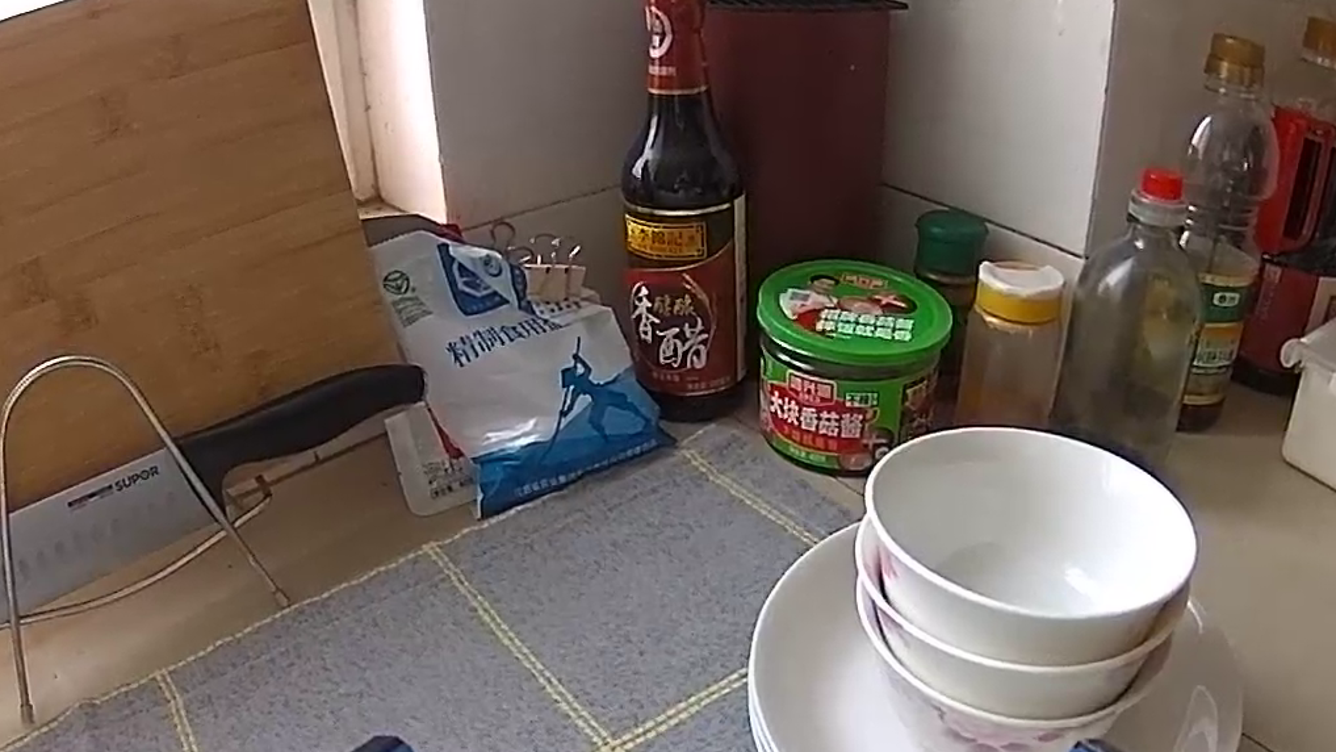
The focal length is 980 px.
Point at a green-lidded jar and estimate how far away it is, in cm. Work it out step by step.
Pixel: (850, 334)
Edges: (760, 345), (933, 388)
Apparent span = √((933 - 760)² + (388 - 345)²) = 178 px
Real span ≈ 9.3 cm
Distance = focal length × real span / apparent span = 980 × 9.3 / 178 = 51.2 cm
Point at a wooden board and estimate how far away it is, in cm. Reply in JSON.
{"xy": [112, 175], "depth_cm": 35.8}
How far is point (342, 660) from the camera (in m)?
0.403
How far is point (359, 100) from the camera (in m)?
0.544
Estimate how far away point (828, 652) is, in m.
0.379
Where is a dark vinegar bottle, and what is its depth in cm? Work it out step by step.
Pixel: (682, 192)
Edges: (624, 201), (743, 199)
Apparent span = √((743 - 624)² + (201 - 199)²) = 119 px
Real span ≈ 6.2 cm
Distance = focal length × real span / apparent span = 980 × 6.2 / 119 = 51.1 cm
